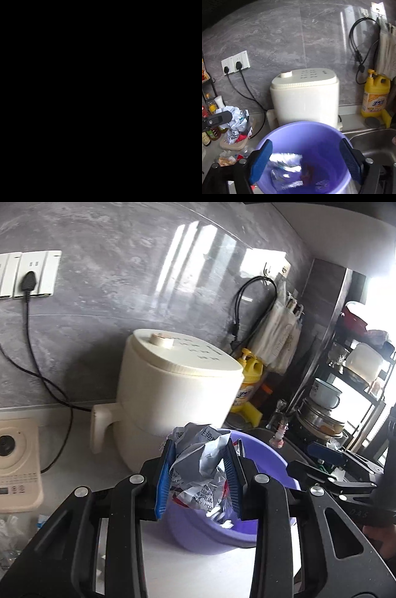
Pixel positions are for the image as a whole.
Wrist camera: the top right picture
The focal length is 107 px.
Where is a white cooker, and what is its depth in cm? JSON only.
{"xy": [305, 96], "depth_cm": 25.1}
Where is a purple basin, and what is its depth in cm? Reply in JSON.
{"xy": [288, 131], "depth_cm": 25.6}
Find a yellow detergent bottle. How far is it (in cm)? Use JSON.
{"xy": [375, 94], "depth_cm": 40.3}
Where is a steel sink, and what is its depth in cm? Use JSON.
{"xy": [383, 148], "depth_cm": 44.3}
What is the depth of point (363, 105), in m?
0.468
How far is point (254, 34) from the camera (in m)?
0.339
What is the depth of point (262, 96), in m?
0.502
